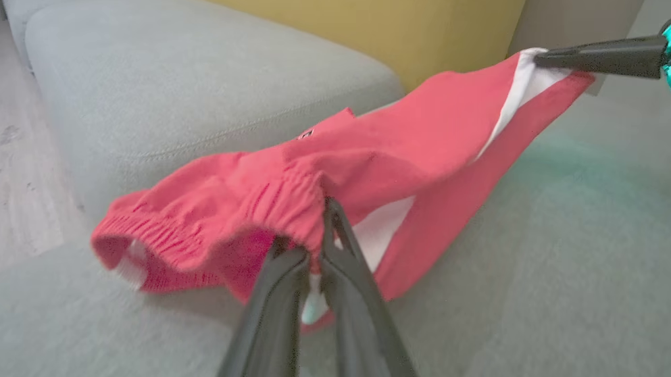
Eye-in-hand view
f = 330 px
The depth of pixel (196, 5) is 0.959m.
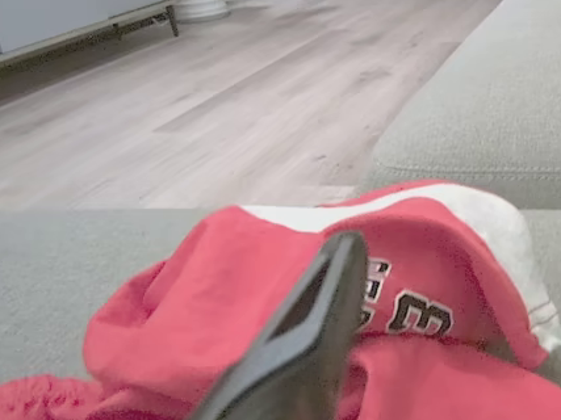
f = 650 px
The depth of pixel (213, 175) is 1.559m.
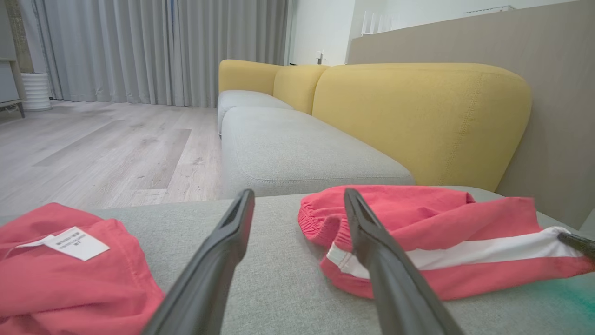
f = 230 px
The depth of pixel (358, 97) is 1.080m.
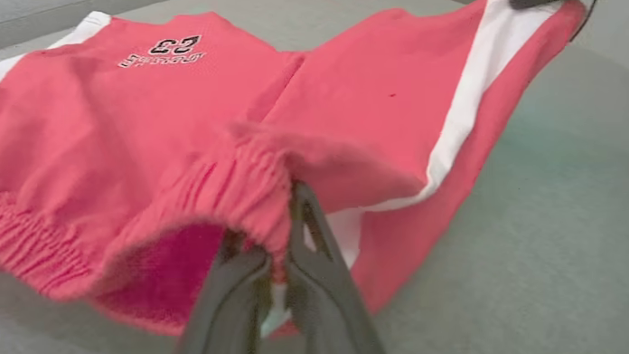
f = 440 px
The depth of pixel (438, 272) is 0.243m.
